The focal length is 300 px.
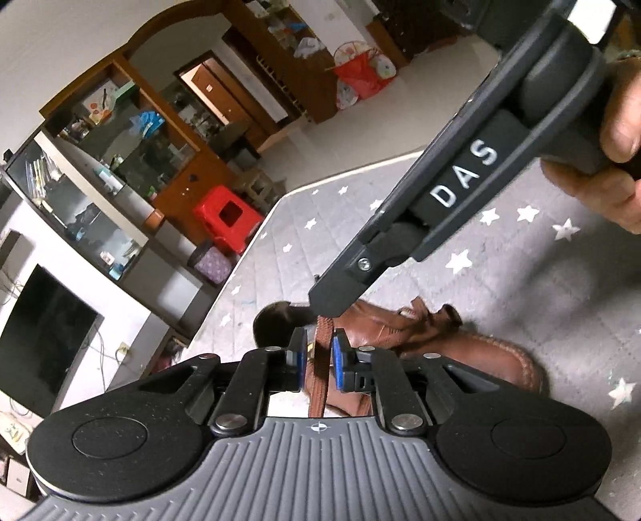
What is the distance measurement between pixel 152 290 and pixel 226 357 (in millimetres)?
1898

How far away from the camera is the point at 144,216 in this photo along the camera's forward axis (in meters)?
1.881

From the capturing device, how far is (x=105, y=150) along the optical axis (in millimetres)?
1768

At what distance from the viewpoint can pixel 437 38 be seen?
2850mm

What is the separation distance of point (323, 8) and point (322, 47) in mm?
557

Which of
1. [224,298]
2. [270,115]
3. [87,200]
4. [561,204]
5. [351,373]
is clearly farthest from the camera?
[270,115]

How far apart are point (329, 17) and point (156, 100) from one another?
2.367 meters

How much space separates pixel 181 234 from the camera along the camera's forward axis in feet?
6.928

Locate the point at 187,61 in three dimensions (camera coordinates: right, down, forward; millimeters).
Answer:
(-1980, -3040, 3416)

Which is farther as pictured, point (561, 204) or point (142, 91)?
point (142, 91)

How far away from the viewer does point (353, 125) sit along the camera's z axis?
2.703 m

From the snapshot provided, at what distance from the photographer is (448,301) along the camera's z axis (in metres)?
0.250

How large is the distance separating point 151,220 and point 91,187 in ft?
1.756

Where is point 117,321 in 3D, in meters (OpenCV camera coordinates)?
(-1.483, 0.425, 1.806)

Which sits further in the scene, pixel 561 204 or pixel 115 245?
pixel 115 245

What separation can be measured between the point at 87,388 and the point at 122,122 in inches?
83.33

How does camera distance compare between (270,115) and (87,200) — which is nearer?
(87,200)

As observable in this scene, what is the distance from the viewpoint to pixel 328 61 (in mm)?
3157

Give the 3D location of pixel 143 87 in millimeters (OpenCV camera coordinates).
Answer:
(-1437, -1440, 1816)

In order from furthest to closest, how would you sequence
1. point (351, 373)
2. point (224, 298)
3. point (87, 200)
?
point (87, 200), point (224, 298), point (351, 373)

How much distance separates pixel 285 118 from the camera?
448.5 cm

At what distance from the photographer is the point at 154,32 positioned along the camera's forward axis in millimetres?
1855

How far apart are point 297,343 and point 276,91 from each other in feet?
15.663
